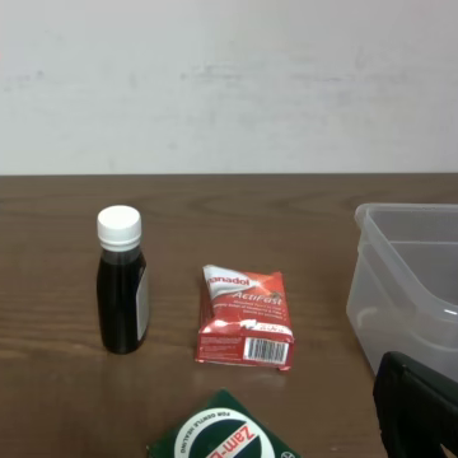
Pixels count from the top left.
Compared with the jaws, the container at x=439, y=249 is off to the right.
In the photo, the bottle at x=122, y=266 is found to the left of the gripper.
